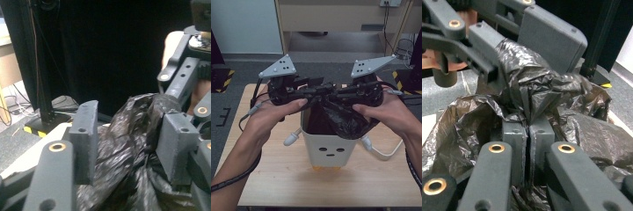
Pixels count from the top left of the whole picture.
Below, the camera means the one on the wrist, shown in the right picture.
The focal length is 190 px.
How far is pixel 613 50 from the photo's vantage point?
1579 millimetres

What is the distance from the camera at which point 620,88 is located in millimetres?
1745

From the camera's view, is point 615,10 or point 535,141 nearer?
point 535,141

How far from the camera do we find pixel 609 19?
4.783ft

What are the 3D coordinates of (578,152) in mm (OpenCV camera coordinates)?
(18, 17, 73)

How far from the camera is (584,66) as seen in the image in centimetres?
177.8

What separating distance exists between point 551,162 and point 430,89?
1.768 m

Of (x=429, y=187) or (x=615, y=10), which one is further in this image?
(x=615, y=10)

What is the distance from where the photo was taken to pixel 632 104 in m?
1.601

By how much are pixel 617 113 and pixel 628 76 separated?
0.501m

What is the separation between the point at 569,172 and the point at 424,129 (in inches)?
22.50

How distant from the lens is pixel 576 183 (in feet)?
0.193

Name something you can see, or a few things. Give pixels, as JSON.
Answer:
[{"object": "bag", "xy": [563, 127]}]

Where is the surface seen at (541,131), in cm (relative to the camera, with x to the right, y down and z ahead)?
(0.6, 1.1, 8.3)

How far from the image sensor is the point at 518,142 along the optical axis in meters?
0.081

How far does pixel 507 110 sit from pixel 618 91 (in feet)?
5.905

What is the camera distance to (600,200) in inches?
2.09

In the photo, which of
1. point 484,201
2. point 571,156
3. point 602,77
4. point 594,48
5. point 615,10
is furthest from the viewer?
point 602,77
